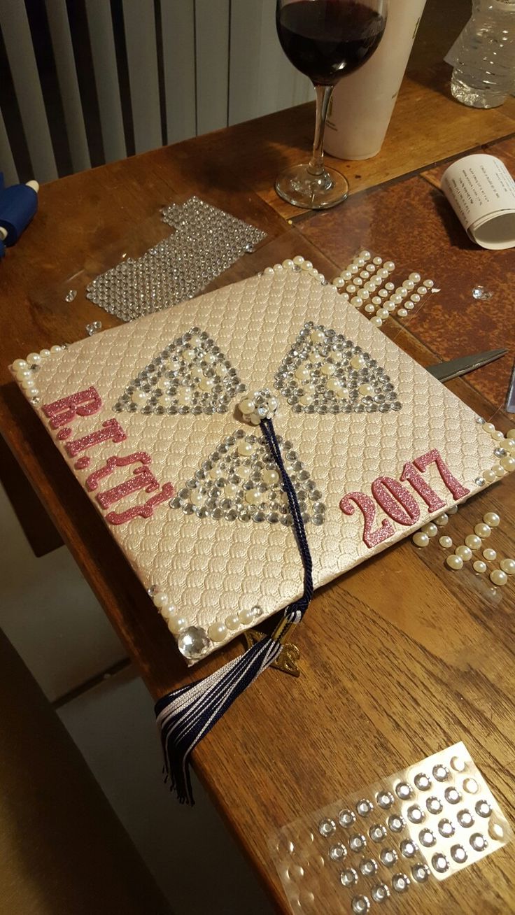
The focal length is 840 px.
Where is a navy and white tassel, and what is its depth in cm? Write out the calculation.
Position in the image: (238, 673)
Edges: (172, 788), (271, 417)
Span in pixels = √((271 - 172)² + (788 - 417)²) = 384 px
Physical span ≈ 18.1 cm
Distance = focal length · physical span / span in pixels = 840 · 18.1 / 384 = 39.6 cm
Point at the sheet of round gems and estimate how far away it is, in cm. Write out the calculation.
Position in the image: (175, 261)
Edges: (67, 299), (244, 222)
Span in pixels = √((244 - 67)² + (299 - 222)²) = 193 px
Physical span ≈ 13.8 cm
Distance = focal length · physical span / span in pixels = 840 · 13.8 / 193 = 60.1 cm
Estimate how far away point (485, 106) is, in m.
0.736
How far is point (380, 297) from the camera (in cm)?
57.2
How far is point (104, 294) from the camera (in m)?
0.568
